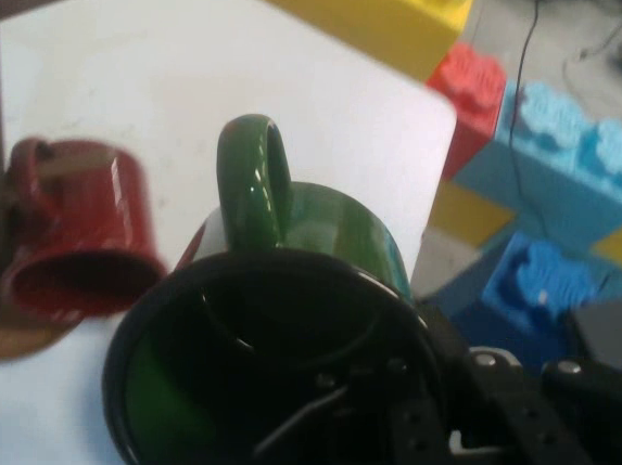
| distance from camera to the point at [449, 162] | 1238 mm |
| viewer distance to the point at [605, 7] | 2209 mm |
| viewer distance to the point at [550, 9] | 2095 mm |
| nearest pick (the point at [126, 98], the point at [551, 119]) | the point at [126, 98] |
| nearer item, the point at [103, 340] vs the point at [8, 202] | the point at [8, 202] |
